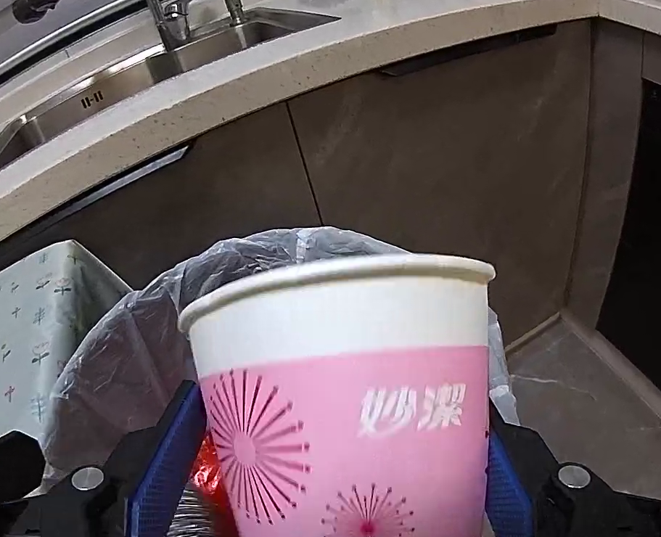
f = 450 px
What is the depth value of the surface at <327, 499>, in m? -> Roughly 0.077 m from the viewpoint.
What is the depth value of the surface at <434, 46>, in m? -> Roughly 0.457 m from the viewpoint.
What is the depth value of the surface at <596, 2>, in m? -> Roughly 0.495 m from the viewpoint.
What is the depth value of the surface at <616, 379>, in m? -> Roughly 0.859 m from the viewpoint.
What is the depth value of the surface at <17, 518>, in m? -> Roughly 0.063 m from the viewpoint.
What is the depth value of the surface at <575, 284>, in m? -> Roughly 0.895 m from the viewpoint.
